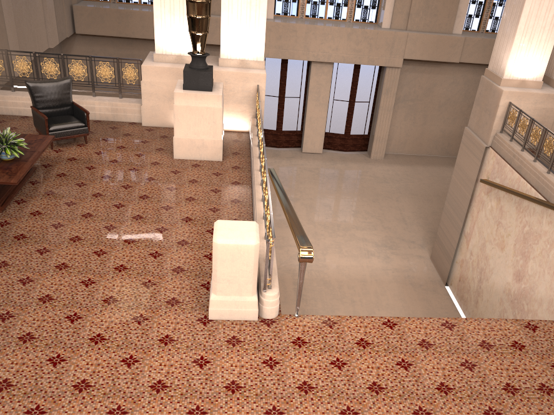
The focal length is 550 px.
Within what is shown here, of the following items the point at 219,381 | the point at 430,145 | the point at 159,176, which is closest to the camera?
the point at 219,381

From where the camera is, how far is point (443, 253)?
36.9ft

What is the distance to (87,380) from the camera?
412 cm

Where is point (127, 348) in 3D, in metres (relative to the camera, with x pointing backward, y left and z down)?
(-4.47, 1.24, 1.16)

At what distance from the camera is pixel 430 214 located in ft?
45.7

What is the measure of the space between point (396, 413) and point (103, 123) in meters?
6.98

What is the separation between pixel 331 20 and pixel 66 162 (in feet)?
34.3

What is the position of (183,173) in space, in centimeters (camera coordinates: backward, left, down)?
(-768, 129, -45)

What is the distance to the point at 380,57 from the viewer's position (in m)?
15.6

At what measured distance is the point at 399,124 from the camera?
56.5 ft

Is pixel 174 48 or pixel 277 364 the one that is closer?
pixel 277 364

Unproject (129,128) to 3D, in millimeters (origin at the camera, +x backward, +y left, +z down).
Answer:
(-9096, 2371, -1263)

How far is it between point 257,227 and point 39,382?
83.7 inches

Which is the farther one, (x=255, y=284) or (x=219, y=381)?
(x=255, y=284)

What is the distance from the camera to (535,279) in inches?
312

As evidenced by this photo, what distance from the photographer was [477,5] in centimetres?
1613

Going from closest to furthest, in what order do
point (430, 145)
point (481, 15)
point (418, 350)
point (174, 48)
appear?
point (418, 350), point (174, 48), point (481, 15), point (430, 145)

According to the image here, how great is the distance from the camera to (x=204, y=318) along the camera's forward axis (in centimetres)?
489

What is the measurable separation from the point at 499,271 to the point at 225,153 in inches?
192

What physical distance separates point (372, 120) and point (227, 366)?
13.7 m

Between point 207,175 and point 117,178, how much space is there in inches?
46.7

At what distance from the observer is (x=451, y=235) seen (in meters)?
10.9

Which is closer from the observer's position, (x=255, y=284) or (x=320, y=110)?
(x=255, y=284)
